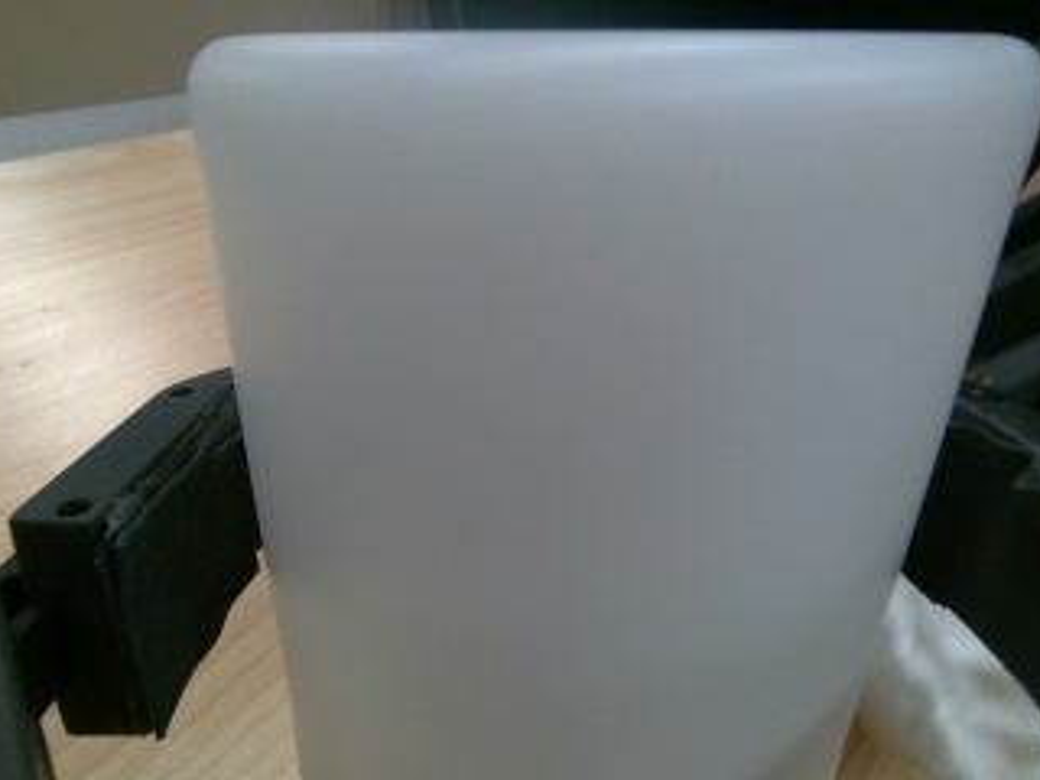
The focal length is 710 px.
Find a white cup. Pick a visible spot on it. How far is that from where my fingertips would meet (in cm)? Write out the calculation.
Where the fingertips would meet: at (560, 403), depth ≈ 11.2 cm
White cup: at (609, 251), depth ≈ 4.8 cm
Ahead = object depth - fingertip depth = 4.8 - 11.2 = -6.4 cm
Right of the fingertips ≈ -0.2 cm
Down from the fingertips ≈ -1.1 cm
Distance = sqrt(ahead^2 + right^2 + down^2) = sqrt((-6.4)^2 + (-0.2)^2 + (-1.1)^2) = 6.5 cm
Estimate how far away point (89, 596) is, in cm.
6.6
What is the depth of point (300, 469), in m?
0.066
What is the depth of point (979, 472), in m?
0.073
